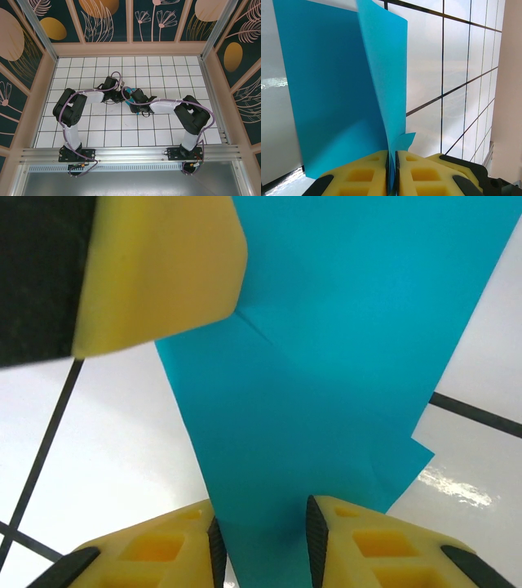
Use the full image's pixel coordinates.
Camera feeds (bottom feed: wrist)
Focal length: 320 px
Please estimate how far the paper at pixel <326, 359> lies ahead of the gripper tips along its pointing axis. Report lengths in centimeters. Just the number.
2.8
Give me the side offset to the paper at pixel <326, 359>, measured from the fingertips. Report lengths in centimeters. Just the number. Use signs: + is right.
+1.9
